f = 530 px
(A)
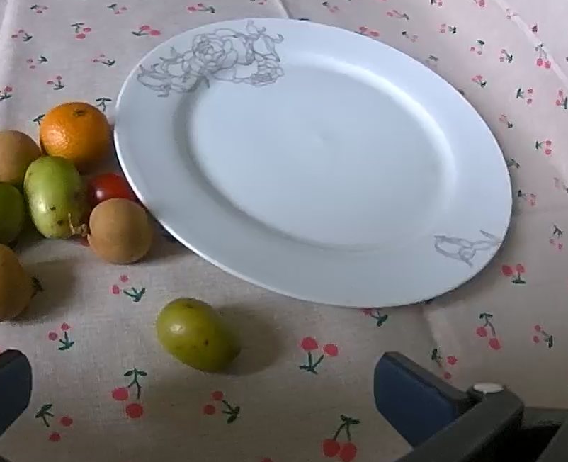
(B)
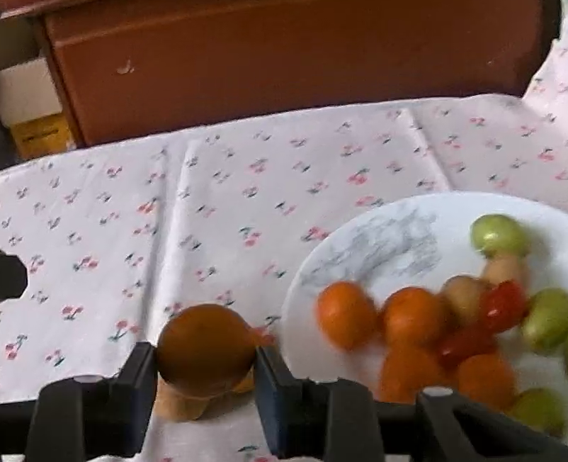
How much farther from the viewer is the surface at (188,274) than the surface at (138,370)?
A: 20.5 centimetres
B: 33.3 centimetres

A

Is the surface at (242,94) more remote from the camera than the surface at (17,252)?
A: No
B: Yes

B

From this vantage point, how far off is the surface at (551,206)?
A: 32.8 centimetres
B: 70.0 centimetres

A

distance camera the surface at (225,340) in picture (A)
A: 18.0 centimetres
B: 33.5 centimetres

A

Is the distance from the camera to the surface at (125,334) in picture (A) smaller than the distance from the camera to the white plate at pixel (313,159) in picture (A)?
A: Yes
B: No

A

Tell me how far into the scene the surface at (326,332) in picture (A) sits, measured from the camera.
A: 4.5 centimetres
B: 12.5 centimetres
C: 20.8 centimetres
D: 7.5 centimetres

C

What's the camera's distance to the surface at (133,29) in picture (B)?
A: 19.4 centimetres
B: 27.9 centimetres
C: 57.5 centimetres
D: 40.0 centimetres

D

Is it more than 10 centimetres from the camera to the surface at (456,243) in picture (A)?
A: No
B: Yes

B

